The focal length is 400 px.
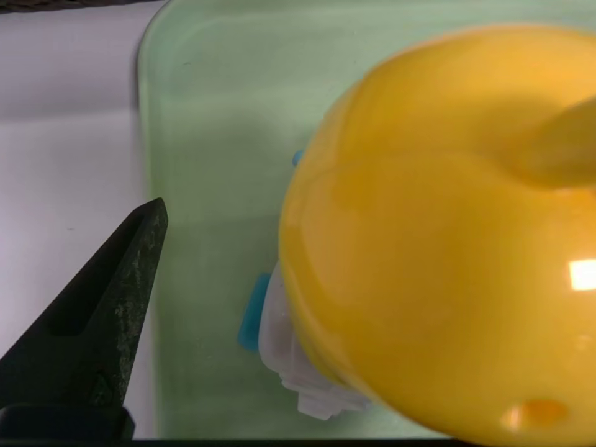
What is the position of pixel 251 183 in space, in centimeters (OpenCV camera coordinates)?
(-1.7, -1.5, 14.9)

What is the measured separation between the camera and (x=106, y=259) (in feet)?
0.295

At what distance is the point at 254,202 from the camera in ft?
0.486

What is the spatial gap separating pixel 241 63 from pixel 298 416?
0.438ft

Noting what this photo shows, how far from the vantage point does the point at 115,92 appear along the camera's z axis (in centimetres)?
15.6

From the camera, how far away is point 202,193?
147mm

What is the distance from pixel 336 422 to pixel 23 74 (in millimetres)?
177

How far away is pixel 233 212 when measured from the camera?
0.147 metres

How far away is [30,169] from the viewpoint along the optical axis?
0.147 m

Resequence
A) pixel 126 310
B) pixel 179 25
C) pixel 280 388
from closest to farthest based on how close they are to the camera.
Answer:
pixel 126 310
pixel 280 388
pixel 179 25

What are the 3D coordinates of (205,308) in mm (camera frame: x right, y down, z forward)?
(-33, 30, 139)

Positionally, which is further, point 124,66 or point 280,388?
point 124,66

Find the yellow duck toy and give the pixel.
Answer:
(476, 248)

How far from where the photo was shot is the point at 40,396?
6.1 centimetres

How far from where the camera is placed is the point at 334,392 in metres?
0.110

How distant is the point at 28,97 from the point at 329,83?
0.119 metres

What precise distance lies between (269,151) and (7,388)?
0.367 ft

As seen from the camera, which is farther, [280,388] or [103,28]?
[103,28]
